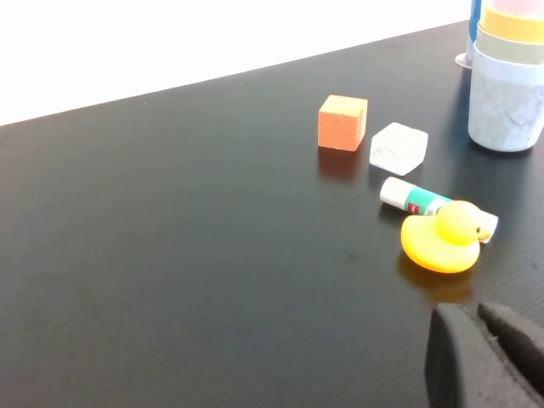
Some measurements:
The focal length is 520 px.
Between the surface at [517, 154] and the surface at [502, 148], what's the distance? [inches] 0.6
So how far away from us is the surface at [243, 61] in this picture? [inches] 25.7
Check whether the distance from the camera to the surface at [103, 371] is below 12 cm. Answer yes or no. no
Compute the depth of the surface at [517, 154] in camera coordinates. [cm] 45.2
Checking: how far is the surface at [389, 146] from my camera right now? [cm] 42.0
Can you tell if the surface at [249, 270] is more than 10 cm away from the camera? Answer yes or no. yes
